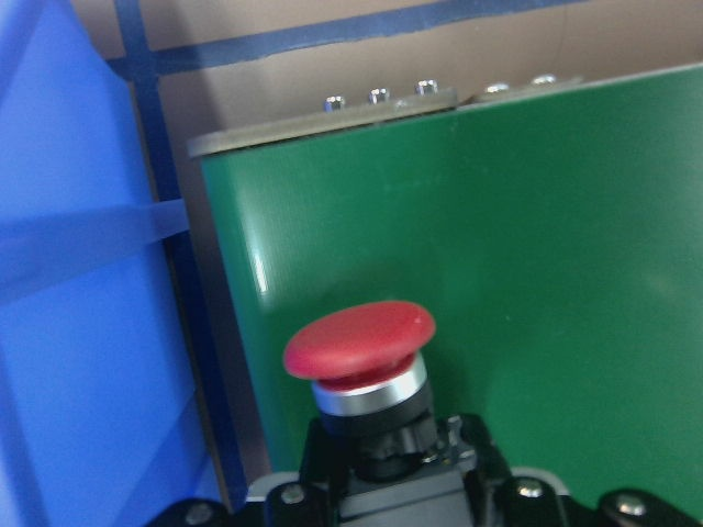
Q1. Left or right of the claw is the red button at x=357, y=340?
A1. Left

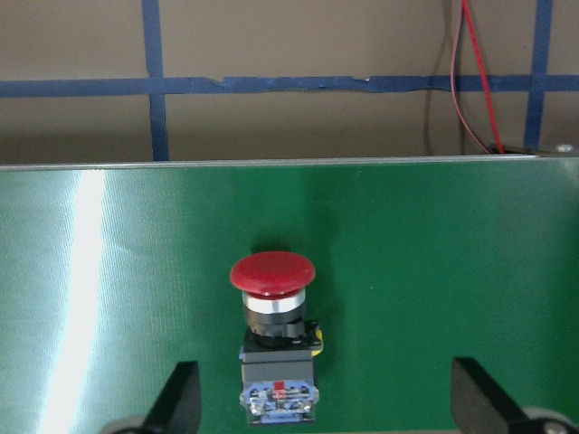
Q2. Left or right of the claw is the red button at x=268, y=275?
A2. Left

